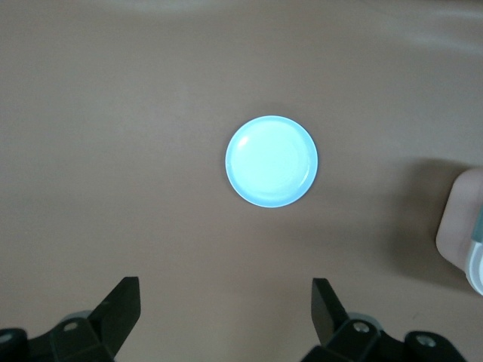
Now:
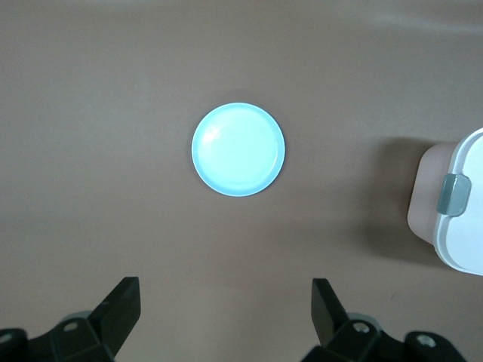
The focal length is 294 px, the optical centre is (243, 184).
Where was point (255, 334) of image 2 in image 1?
[274, 342]
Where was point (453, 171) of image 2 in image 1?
out of view
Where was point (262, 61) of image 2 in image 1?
[300, 75]
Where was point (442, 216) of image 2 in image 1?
[476, 244]
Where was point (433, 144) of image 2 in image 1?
[469, 167]
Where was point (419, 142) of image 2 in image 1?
[454, 165]
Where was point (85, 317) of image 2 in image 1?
on the gripper
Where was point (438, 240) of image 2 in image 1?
[470, 267]
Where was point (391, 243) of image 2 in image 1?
[417, 263]
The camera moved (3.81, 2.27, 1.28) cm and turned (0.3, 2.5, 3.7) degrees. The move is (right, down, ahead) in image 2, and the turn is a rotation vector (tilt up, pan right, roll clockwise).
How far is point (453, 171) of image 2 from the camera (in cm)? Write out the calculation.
In image 1: out of view, so can't triangulate
Estimated depth ≈ 45.2 cm
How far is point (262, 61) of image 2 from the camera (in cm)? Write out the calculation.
In image 1: (300, 75)
Lens distortion: small
Corrected for the turn = (300, 75) rotated by (-0.3, -2.5, -3.7) degrees = (280, 74)
Shift in x = 280 − 262 = 18 px
Pixels from centre = 280 − 243 = 37 px
Depth = (focal length × move right − pixels from centre × move ahead) / shift = (294 × 3.81 − 37 × 1.28) / 18 = (1120.14 − 47.36) / 18 = 1072.78 / 18 = 59.6 cm
